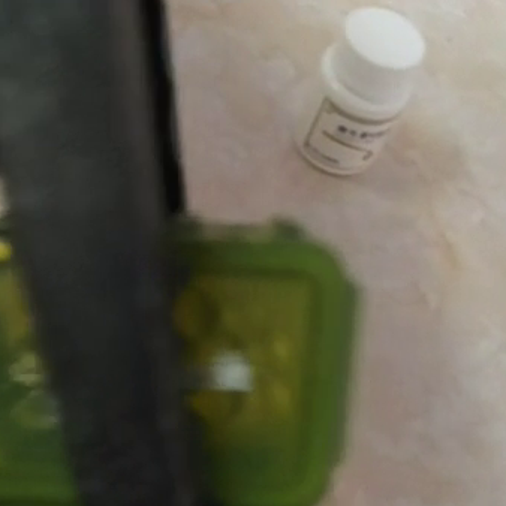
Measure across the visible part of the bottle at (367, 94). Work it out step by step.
Actual size ≈ 3.0 cm
Endpoints: (320, 77), (403, 107)
Size in the image = √((403 - 320)² + (107 - 77)²) = 88 px
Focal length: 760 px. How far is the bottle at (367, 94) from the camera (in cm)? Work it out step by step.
Depth = focal length × actual size / size in the image = 760 × 3.0 / 88 = 25.9 cm
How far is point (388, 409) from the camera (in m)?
0.251
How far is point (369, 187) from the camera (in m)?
0.286
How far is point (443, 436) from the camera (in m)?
0.250
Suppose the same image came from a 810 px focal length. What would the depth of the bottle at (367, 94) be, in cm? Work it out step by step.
Depth = focal length × actual size / size in the image = 810 × 3.0 / 88 = 27.6 cm
